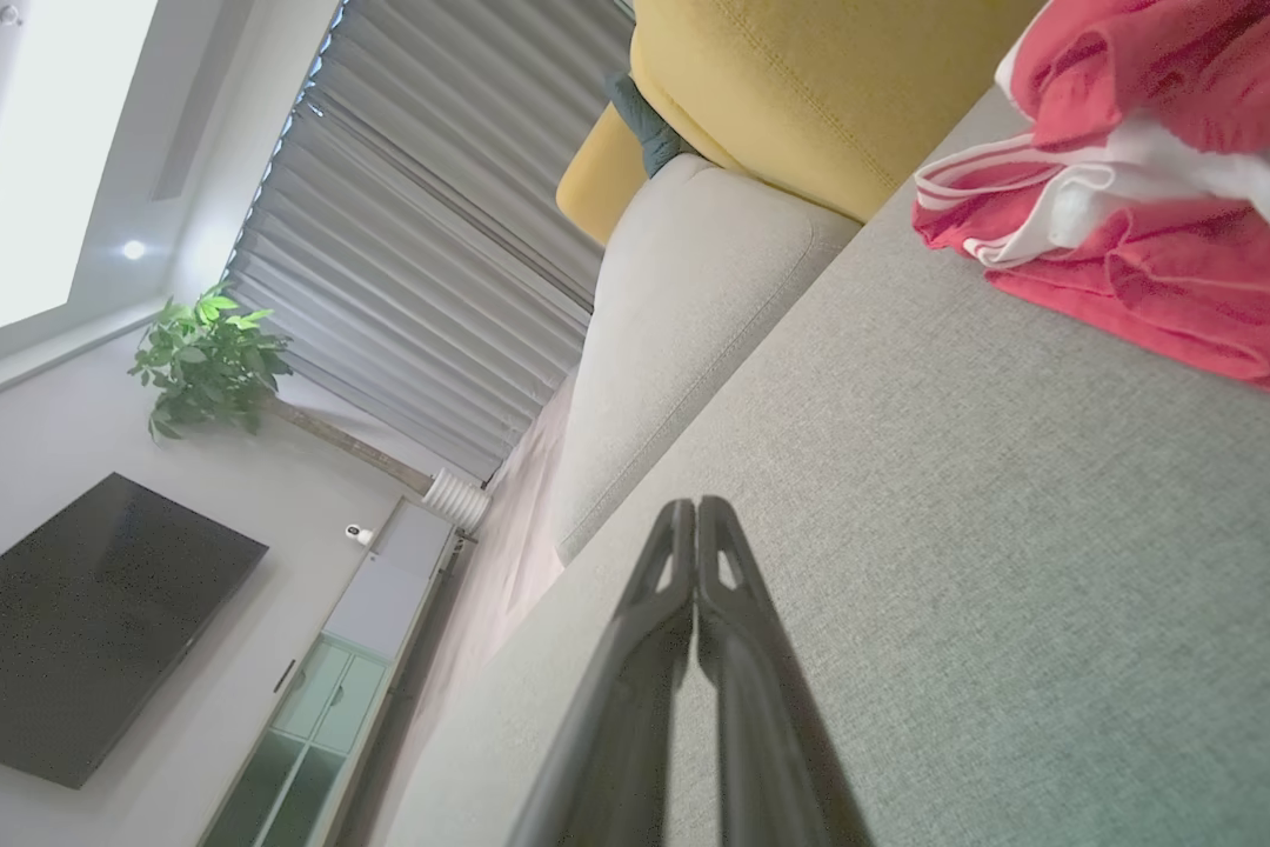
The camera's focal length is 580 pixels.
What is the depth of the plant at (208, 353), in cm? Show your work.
Real span ≈ 68.3 cm
Edges: (204, 294), (214, 420)
Span in pixels = √((214 - 204)² + (420 - 294)²) = 126 px
Depth = focal length × real span / span in pixels = 580 × 68.3 / 126 = 314.4 cm
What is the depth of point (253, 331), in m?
3.165
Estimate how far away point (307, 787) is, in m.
2.044
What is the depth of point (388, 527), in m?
3.001
